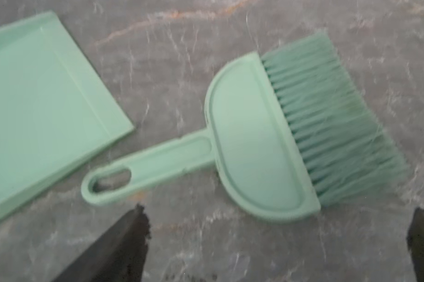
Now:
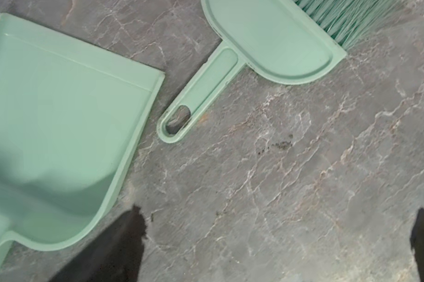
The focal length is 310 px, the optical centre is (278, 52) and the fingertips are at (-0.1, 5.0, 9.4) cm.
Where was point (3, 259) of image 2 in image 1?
out of view
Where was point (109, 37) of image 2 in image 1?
[114, 75]
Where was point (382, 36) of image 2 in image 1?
[365, 215]
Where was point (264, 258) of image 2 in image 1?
out of view
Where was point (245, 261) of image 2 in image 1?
out of view
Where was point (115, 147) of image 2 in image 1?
[27, 174]
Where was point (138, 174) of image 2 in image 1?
[27, 219]
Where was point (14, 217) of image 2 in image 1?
out of view
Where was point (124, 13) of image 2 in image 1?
[140, 65]
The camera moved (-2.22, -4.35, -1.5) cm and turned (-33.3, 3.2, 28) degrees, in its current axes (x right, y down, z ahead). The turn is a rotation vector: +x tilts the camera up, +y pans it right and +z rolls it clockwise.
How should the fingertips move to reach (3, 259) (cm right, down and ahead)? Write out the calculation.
Match in image 1: out of view, so can't triangulate
Estimated depth ~ 22.4 cm
Right of the camera ~ -19.9 cm
Down from the camera ~ 14.1 cm
From the fingertips = (right, down, depth) - fingertips = (-19.9, 14.1, 22.4) - (-0.1, 5.0, 9.4) = (-19.8, 9.1, 13.0) cm
Between the fingers? no
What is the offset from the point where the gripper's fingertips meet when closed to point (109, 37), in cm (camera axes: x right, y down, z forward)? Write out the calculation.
Match in image 1: (114, 75)
Lens distortion: small
With the camera's turn undone = (114, 75) rotated by (33.3, -3.2, -28) degrees = (69, -21)
Parallax in y = -21 - 37 = -58 px
Pixels from centre = -21 - 52 = -73 px
Depth = (focal length * move down - pixels from centre * move ahead) / parallax = (310 * (-4.35) - (-73) * (-1.5)) / (-58) = (-1348.5 - 109.5) / (-58) = -1458 / (-58) = 25.1 cm
Right of the camera = (x - centre x) * depth / focal length = (109 - 278) * 25.1 / 310 = -13.7 cm
Down from the camera = (y - centre y) * depth / focal length = (37 - 52) * 25.1 / 310 = -1.2 cm
From the fingertips = (right, down, depth) - fingertips = (-13.7, -1.2, 25.1) - (-0.1, 5.0, 9.4) = (-13.6, -6.2, 15.7) cm
Between the fingers? no
